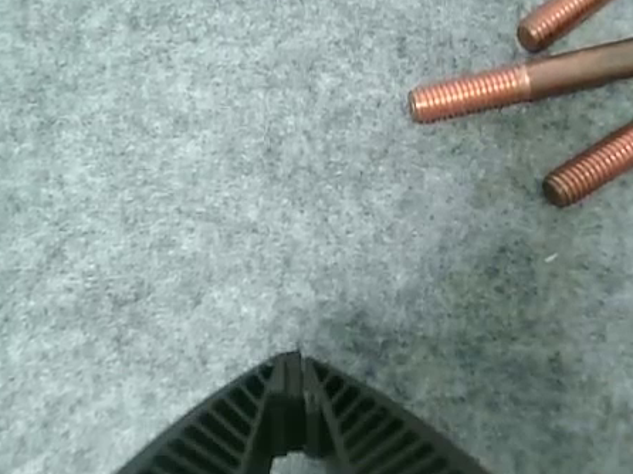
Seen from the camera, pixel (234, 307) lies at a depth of 0.158 meters.
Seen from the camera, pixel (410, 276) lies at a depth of 0.158 meters.
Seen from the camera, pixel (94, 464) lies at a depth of 0.149 meters.
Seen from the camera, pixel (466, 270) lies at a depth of 0.157 meters.
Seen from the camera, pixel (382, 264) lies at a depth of 0.159 meters.
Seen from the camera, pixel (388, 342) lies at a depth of 0.153 meters.
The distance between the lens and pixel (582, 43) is 0.173 meters.
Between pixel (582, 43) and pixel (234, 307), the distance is 0.116 meters.
